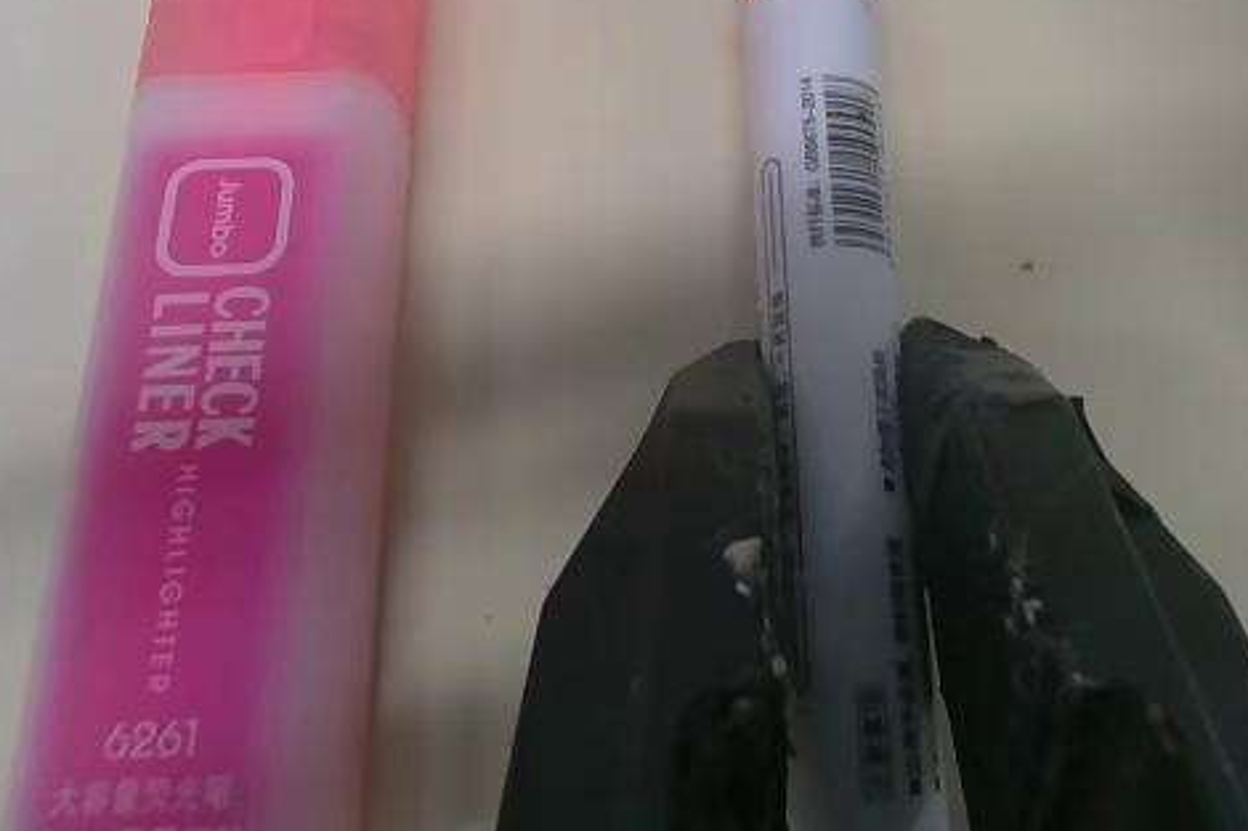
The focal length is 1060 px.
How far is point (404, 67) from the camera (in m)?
0.107
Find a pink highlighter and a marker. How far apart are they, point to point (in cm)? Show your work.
Pink highlighter: at (189, 771), depth ~ 7.6 cm
Marker: at (869, 829), depth ~ 8.0 cm
Difference across the image ~ 5.0 cm
Depth difference = 8.0 - 7.6 = 0.4 cm
Total distance = sqrt(difference across the image**2 + depth difference**2) = sqrt(5.0**2 + 0.4**2) = 5.0 cm
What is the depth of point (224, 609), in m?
0.080
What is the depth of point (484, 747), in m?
0.090
